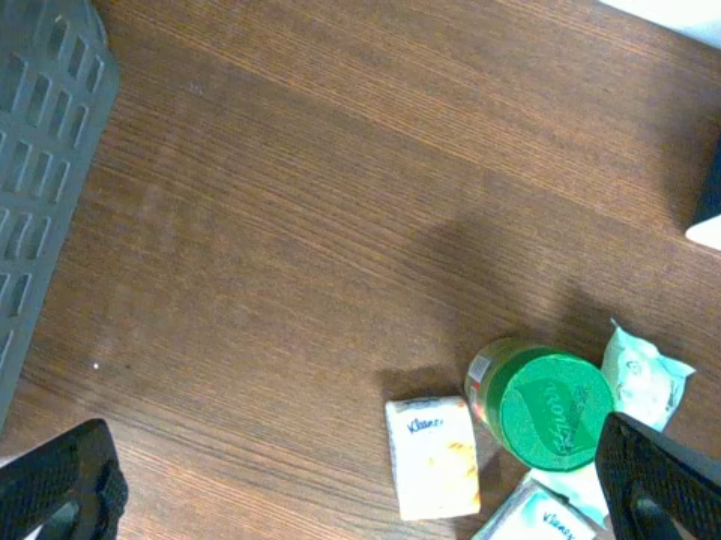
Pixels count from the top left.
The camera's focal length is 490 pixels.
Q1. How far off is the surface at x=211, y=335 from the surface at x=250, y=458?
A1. about 9.2 cm

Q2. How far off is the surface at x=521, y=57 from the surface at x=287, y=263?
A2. about 23.0 cm

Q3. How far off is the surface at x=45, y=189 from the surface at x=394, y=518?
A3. about 31.8 cm

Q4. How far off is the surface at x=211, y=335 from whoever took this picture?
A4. about 34.8 cm

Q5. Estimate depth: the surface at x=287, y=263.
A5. about 35.1 cm

